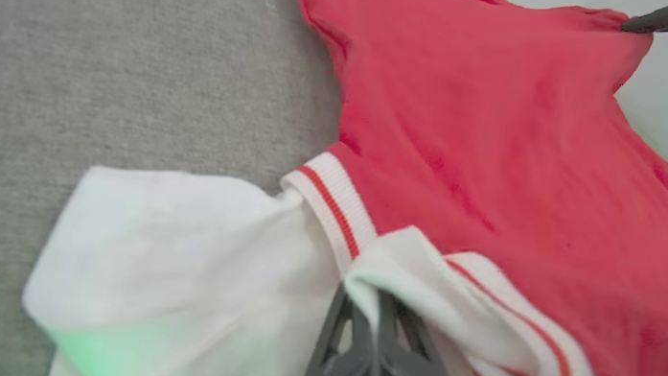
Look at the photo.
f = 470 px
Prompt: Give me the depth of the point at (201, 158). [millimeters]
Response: 133 millimeters

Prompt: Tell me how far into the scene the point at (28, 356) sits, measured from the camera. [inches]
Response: 3.6 inches

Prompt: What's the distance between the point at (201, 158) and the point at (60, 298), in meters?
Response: 0.050 meters

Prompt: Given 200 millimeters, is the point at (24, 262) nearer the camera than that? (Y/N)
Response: Y

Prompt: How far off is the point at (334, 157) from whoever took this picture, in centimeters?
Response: 14.4 centimeters

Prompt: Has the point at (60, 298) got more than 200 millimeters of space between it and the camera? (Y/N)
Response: N

